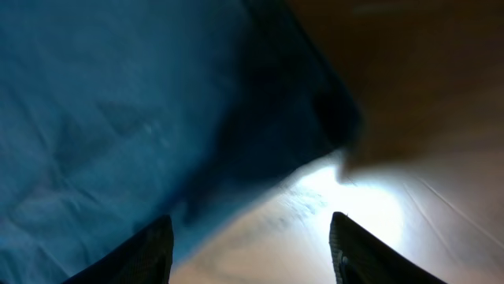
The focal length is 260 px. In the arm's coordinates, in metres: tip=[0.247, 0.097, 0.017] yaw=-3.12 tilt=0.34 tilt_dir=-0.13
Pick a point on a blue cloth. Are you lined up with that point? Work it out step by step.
Blue cloth: pixel (160, 117)
Going straight down, the gripper lands at: (270, 192)
Error right in the image ~ -0.059 m
Error up in the image ~ 0.030 m
Image right, in the arm's axes = (cos(yaw), sin(yaw)) = (cos(-3.12), sin(-3.12)) = (-1.000, -0.022)
Image up, in the arm's axes = (-sin(yaw), cos(yaw)) = (0.022, -1.000)
Move = error right * image right + error up * image up = -0.059 * (-1.000, -0.022) + 0.030 * (0.022, -1.000) = (0.060, -0.029) m
New position = tip + move = (0.247, 0.097) + (0.060, -0.029) = (0.307, 0.068) m
Length of the move = sqrt(0.060**2 + (-0.029)**2) = 0.067 m
Lined up (within 0.02 m)? 0.067 >= 0.02, so no
